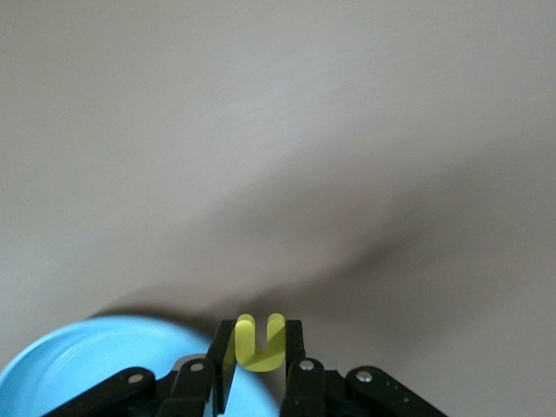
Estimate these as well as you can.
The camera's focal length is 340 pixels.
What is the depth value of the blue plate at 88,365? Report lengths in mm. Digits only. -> 220
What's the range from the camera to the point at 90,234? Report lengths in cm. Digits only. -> 21.1
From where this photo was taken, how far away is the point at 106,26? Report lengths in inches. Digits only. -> 7.5
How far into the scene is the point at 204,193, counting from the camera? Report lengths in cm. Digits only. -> 20.2
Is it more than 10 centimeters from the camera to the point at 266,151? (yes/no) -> yes
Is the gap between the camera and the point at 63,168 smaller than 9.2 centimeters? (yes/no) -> no
